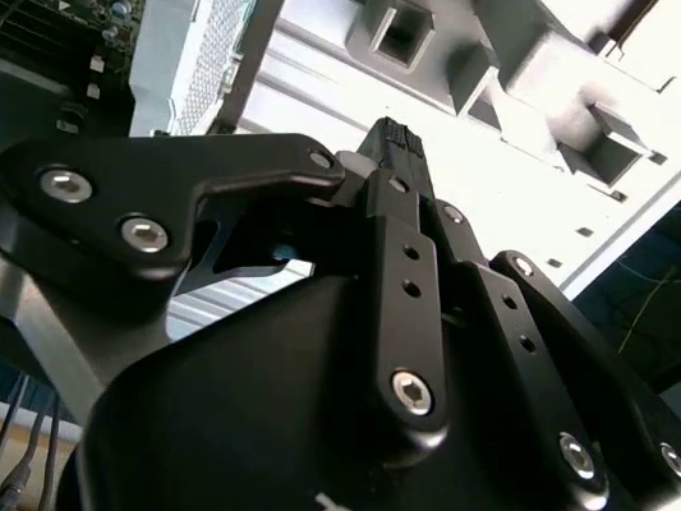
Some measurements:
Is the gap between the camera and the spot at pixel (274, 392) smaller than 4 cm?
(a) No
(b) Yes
(a) No
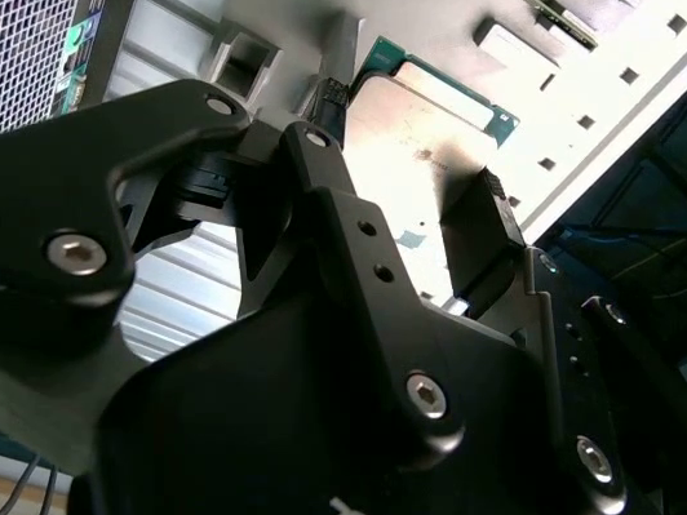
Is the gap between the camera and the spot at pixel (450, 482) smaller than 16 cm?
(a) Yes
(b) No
(a) Yes
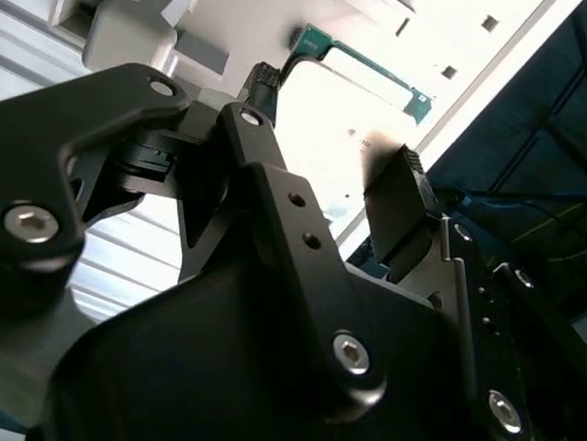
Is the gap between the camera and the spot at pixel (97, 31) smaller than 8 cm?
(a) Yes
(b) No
(b) No
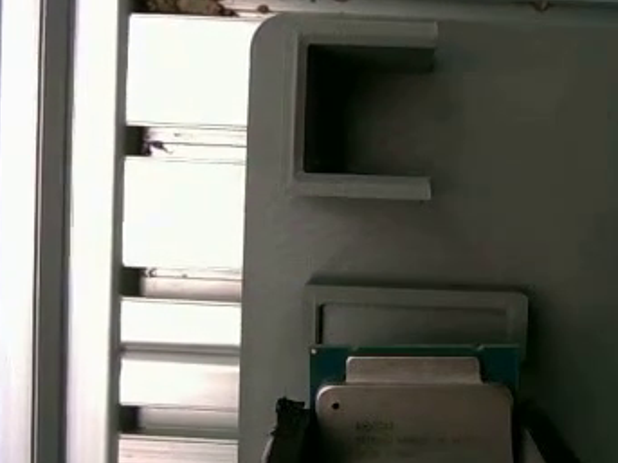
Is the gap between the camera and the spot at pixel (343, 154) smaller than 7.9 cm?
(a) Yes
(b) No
(b) No
